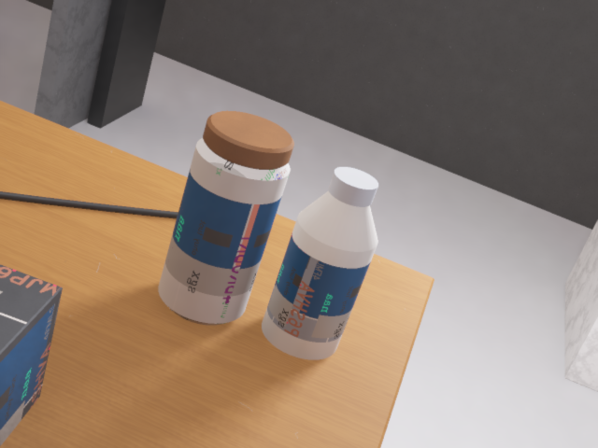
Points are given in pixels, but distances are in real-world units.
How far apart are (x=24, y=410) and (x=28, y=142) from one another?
347 mm

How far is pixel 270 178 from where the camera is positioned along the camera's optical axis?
1.790ft

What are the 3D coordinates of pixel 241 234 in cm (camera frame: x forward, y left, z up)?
(55.8, 3.7, -0.7)

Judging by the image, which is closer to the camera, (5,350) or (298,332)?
(5,350)

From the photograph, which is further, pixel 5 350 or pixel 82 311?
pixel 82 311

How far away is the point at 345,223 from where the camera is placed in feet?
1.826

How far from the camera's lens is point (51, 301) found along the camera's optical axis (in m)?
0.444

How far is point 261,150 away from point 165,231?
0.184m

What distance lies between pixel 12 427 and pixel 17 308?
0.072 m

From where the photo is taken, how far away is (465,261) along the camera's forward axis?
7.791 feet

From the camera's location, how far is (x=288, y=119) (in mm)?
2945

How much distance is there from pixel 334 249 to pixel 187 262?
9.7cm

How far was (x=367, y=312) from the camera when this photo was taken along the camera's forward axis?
26.53 inches

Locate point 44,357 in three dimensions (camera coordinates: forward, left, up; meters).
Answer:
(0.466, 0.136, -0.071)

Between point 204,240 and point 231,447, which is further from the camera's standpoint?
point 204,240

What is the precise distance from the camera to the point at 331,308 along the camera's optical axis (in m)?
0.577

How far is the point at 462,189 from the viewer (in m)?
2.853
